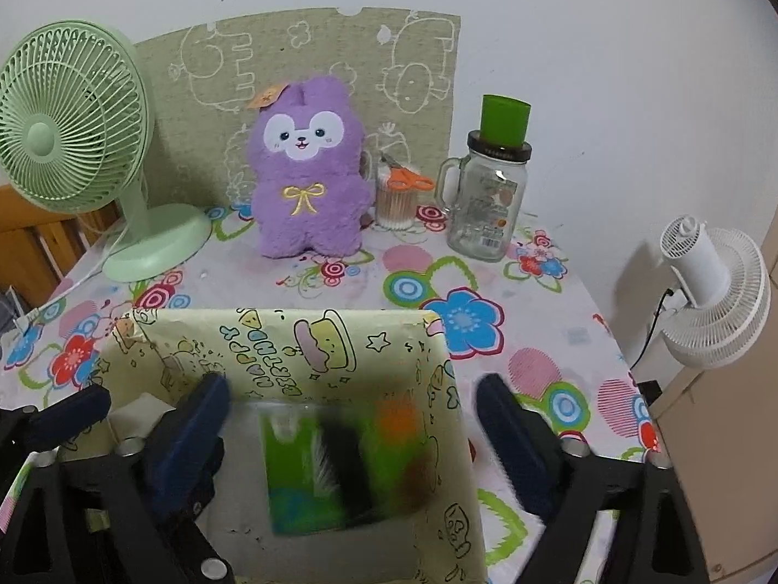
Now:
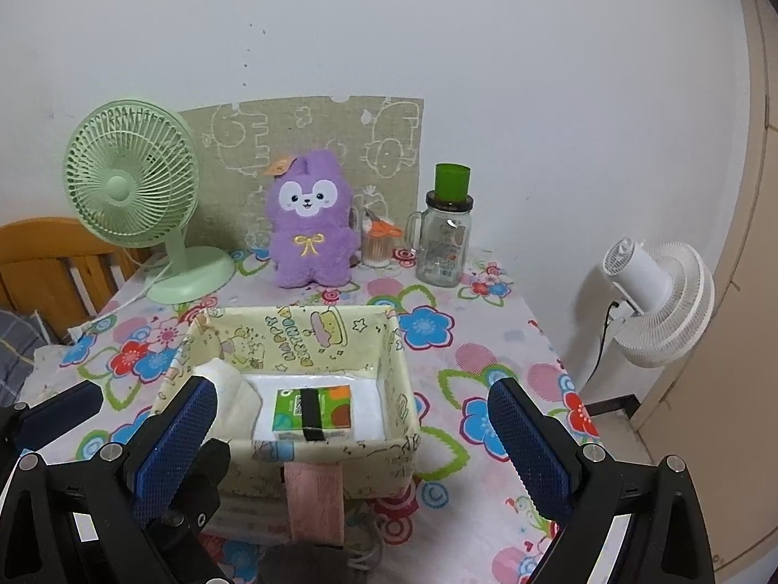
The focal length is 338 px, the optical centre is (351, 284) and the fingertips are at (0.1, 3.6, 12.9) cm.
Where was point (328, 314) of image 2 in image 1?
[323, 324]
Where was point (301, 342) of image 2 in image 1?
[281, 364]
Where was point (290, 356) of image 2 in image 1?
[265, 382]
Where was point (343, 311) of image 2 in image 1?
[349, 320]
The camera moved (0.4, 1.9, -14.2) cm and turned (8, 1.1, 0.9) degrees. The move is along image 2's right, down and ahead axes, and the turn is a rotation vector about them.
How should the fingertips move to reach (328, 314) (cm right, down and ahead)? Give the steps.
Same point in image 1: (323, 324)
Lens distortion: small
Without the rotation = (323, 324) rotated by (-8, -1.1, -0.9) degrees = (317, 374)
Disparity in y = 374 - 314 = 60 px
Pixels from centre = 374 - 284 = 90 px
Depth = (focal length × move down - pixels from centre × move ahead) / disparity = (338 × 1.9 - 90 × (-14.2)) / 60 = (642.2 - (-1278)) / 60 = 1920.2 / 60 = 32.0 cm
Right of the camera = (x - centre x) × depth / focal length = (328 - 351) × 32.0 / 338 = -2.2 cm
Down from the camera = (y - centre y) × depth / focal length = (314 - 284) × 32.0 / 338 = 2.8 cm
Offset = (right, down, depth) - fingertips = (-2.2, 2.8, 32.0) - (0.1, 3.6, 12.9) = (-2.3, -0.8, 19.1) cm
If I closed now, would that point be between the fingertips? no
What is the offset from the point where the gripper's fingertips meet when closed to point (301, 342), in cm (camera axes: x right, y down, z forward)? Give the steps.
Same point in image 1: (281, 364)
Lens distortion: small
Without the rotation = (281, 364) rotated by (-8, -1.1, -0.9) degrees = (273, 418)
Disparity in y = 418 - 342 = 76 px
Pixels from centre = 418 - 284 = 134 px
Depth = (focal length × move down - pixels from centre × move ahead) / disparity = (338 × 1.9 - 134 × (-14.2)) / 76 = (642.2 - (-1902.8)) / 76 = 2545 / 76 = 33.5 cm
Right of the camera ≈ -5.1 cm
Down from the camera ≈ 5.8 cm
Offset = (right, down, depth) - fingertips = (-5.1, 5.8, 33.5) - (0.1, 3.6, 12.9) = (-5.2, 2.2, 20.6) cm
If I closed now, would that point be between the fingertips? no
